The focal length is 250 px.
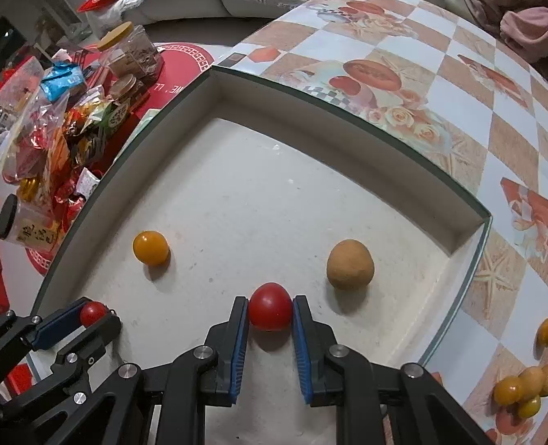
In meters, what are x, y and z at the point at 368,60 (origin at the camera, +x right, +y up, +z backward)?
(0.088, 0.152, -0.185)

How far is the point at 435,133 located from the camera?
0.151 m

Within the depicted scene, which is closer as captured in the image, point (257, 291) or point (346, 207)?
point (257, 291)

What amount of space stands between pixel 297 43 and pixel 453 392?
0.316 m

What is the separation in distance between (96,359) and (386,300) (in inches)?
6.69

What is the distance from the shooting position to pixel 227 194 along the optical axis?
15.6 centimetres

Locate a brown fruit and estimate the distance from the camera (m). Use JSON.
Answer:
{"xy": [350, 264], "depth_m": 0.109}

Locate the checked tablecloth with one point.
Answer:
[478,85]

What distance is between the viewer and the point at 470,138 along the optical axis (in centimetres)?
14.6

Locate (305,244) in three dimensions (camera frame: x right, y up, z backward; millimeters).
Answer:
(17, -12, -138)

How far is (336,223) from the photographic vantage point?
13.9cm

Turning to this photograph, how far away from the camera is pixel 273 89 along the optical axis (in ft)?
0.475

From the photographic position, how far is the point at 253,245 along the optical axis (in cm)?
14.2

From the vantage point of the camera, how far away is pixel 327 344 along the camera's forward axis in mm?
79

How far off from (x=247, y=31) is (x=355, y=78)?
52.70 inches

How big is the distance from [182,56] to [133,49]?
0.159 meters

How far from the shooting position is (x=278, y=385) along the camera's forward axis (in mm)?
114

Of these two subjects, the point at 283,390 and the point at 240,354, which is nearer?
the point at 240,354

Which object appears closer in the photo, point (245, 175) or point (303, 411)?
point (303, 411)
